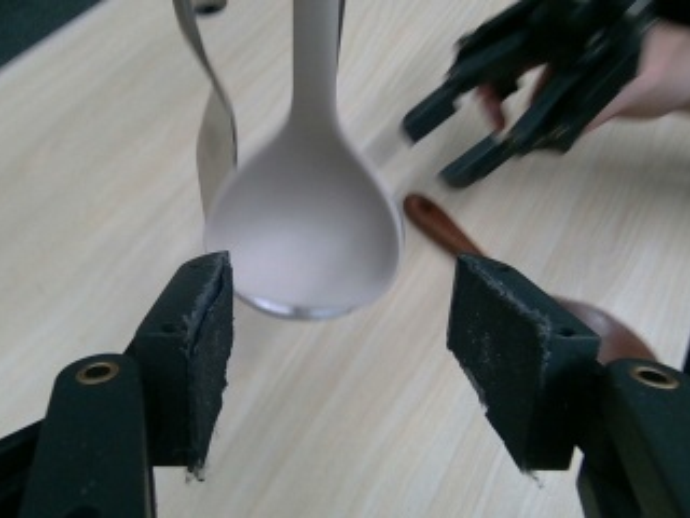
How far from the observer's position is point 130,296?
316mm

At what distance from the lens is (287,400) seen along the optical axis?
296 millimetres

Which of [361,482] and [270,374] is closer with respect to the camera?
[361,482]

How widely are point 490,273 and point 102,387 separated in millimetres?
71

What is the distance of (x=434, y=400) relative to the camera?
307mm

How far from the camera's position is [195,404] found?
72 millimetres

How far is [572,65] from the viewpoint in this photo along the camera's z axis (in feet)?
0.901

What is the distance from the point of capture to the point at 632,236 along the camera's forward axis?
388mm

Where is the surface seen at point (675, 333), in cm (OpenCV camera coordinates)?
(23.3, 5.3, 35.2)

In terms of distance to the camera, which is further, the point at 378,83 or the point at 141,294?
the point at 378,83

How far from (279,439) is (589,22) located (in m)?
0.296

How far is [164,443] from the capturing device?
7.3cm

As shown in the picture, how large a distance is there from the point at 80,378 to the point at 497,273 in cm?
7.5

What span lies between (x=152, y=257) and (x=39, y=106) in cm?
19.5

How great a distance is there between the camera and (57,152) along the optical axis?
0.368 metres

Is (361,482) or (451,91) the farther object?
(451,91)

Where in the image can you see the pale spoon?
(309, 227)

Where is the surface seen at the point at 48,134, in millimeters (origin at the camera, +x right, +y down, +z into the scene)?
(-253, -106, 376)
